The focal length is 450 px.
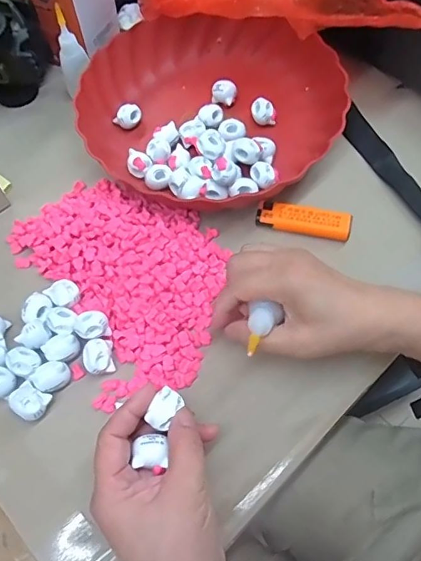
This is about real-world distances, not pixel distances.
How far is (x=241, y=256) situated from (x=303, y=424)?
133 millimetres

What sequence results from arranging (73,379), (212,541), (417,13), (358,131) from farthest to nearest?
(358,131)
(417,13)
(73,379)
(212,541)

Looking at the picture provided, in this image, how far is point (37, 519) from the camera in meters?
0.295

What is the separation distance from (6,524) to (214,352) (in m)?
0.181

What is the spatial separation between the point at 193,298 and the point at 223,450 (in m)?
0.116

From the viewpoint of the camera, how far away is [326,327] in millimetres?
303

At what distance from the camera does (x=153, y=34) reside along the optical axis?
19.21 inches

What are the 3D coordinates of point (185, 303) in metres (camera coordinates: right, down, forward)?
(-0.020, 0.018, 0.357)

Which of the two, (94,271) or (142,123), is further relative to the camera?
(142,123)

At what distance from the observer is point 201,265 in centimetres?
37.1

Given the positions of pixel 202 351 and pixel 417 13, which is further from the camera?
pixel 417 13

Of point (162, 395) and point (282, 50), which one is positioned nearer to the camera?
point (162, 395)

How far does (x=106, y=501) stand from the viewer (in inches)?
9.81

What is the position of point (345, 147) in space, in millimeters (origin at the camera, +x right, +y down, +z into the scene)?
(133, -131, 451)

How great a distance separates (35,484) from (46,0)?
1.409 ft

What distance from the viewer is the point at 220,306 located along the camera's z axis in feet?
1.046

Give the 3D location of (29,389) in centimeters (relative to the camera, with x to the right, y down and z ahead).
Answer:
(-12.9, 7.8, 32.2)

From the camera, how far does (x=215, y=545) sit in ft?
0.812

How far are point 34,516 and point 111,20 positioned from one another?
1.556 ft

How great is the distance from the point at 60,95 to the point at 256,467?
415 mm

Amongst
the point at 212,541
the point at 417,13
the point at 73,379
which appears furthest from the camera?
the point at 417,13

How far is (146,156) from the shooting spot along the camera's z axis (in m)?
0.423

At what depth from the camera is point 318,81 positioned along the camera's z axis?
1.515ft
